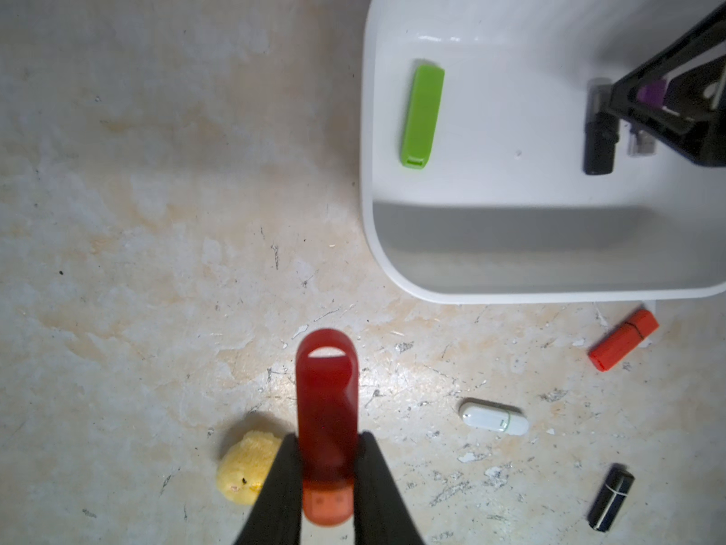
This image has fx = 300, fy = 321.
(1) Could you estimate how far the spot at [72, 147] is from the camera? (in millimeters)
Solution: Approximately 183 mm
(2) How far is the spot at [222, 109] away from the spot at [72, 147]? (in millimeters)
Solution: Approximately 99 mm
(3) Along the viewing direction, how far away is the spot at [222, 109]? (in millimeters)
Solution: Approximately 194 mm
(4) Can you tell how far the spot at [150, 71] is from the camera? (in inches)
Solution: Approximately 7.2 in
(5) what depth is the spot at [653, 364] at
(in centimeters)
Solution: Approximately 28.0 cm
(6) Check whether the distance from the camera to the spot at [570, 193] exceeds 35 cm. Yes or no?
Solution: No
